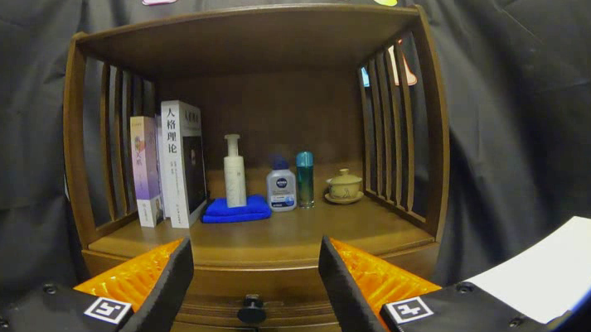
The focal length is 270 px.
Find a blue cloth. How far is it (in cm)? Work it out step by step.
Location: (220, 214)
Endpoints: (205, 212), (268, 206)
Apparent size = √((268 − 205)² + (212 − 206)²) = 63 px
Actual size ≈ 12.4 cm
Depth = focal length × actual size ÷ apparent size = 270 × 12.4 ÷ 63 = 53.1 cm
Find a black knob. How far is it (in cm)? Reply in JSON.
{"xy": [253, 315], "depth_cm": 28.6}
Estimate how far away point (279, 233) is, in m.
0.42
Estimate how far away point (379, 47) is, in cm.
47.5
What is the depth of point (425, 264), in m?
0.30
